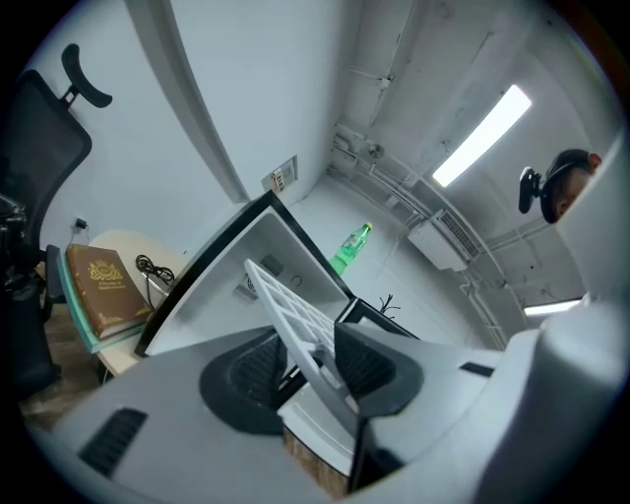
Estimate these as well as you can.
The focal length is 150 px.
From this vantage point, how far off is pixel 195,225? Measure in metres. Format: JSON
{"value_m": 1.229}

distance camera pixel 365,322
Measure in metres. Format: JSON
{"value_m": 0.390}

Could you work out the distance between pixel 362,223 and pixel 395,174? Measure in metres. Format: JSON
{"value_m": 0.886}

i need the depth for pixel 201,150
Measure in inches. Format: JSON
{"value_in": 32.0}

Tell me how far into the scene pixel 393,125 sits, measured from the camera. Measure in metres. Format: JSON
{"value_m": 1.374}

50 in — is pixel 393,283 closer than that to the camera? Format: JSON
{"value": false}

